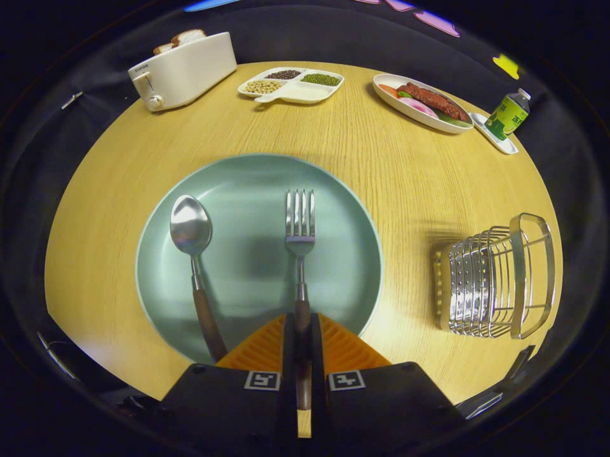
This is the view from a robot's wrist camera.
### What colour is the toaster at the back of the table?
The toaster is white.

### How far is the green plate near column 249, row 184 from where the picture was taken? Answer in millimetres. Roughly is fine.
About 183 mm.

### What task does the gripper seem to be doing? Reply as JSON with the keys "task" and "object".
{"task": "picking up or placing cutlery", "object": "fork"}

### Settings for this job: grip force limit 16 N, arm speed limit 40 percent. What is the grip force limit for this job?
The grip force limit is 16 N.

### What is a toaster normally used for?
A toaster is normally used for browning slices of bread with heat.

